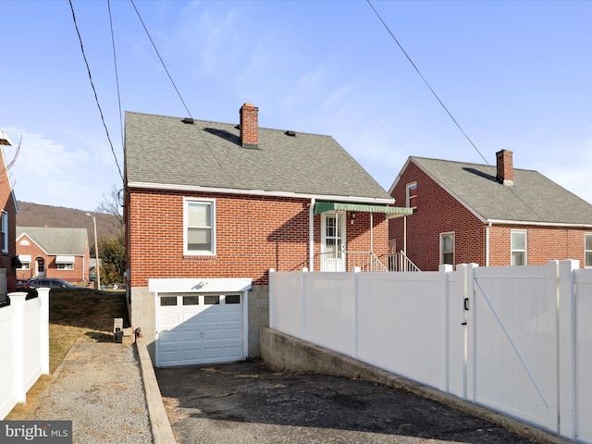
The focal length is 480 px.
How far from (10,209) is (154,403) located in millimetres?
18054

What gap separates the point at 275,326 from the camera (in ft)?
51.1

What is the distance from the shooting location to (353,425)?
652 centimetres

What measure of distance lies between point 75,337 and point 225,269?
15.6 ft

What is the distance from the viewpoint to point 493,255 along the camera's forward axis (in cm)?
2022

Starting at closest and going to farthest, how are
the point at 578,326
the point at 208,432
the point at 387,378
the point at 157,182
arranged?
1. the point at 578,326
2. the point at 208,432
3. the point at 387,378
4. the point at 157,182

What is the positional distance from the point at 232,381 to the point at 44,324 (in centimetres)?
479

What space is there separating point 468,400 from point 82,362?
8.13 meters

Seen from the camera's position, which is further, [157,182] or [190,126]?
[190,126]

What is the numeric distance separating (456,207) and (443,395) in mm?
15711

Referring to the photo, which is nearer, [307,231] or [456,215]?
[307,231]

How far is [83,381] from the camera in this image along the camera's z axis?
8.95 metres

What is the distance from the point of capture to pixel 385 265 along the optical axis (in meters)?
17.2

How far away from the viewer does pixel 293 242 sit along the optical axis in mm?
16547

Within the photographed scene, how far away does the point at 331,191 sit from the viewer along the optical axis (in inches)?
675

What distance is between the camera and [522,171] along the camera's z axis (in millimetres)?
27375

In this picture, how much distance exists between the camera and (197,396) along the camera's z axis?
10.1 meters

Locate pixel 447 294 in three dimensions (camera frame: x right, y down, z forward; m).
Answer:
(2.33, 1.12, 7.39)

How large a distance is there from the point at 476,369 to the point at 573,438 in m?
1.61

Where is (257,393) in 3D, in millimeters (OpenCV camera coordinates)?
(-749, 3347, 9383)

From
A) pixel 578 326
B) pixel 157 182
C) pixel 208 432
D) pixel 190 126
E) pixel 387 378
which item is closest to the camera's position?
pixel 578 326

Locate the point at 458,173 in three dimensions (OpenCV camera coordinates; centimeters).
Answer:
(826, -247, 2447)

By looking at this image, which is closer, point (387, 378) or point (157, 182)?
point (387, 378)
